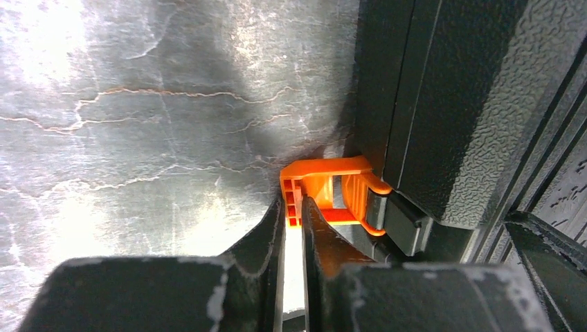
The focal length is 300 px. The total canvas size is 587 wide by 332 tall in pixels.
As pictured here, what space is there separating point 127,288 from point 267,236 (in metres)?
0.063

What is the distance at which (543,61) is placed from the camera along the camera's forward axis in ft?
0.207

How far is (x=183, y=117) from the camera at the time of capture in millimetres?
107

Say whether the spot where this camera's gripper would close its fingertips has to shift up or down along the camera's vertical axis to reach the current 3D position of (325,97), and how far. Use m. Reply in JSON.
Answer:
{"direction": "up", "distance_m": 0.048}

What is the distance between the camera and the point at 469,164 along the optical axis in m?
0.082

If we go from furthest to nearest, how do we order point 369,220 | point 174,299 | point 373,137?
point 369,220 > point 373,137 > point 174,299

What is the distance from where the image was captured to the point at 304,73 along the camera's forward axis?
0.379ft

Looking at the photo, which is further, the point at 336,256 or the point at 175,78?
the point at 175,78

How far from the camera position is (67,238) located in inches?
4.56

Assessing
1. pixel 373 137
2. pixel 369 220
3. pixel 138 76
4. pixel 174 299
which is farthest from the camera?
pixel 369 220

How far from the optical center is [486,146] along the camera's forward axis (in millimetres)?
78

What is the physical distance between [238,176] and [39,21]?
0.080 meters

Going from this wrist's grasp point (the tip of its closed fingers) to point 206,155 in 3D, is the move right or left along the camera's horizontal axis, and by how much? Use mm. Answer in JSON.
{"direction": "left", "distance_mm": 34}

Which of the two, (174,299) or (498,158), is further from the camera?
(498,158)

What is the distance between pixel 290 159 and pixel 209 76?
2.05 inches

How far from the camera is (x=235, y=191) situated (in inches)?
5.34

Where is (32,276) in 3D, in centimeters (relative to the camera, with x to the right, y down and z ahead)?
(-10.7, 4.4, 11.9)

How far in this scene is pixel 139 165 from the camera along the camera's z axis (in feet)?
0.363

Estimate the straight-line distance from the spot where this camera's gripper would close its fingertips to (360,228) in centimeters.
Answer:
3.9

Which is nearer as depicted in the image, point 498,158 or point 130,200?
point 498,158

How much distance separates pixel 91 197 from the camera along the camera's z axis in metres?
0.110

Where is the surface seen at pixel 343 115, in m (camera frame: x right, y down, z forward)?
(0.020, -0.024, 0.135)

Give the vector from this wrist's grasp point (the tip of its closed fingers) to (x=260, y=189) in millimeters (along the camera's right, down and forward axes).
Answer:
(-16, -8, -8)

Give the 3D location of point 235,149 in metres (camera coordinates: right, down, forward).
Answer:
(-0.026, -0.007, 0.123)

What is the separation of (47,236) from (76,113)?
5.4cm

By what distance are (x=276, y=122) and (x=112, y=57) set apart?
0.196 feet

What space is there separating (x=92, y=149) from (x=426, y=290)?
11.0cm
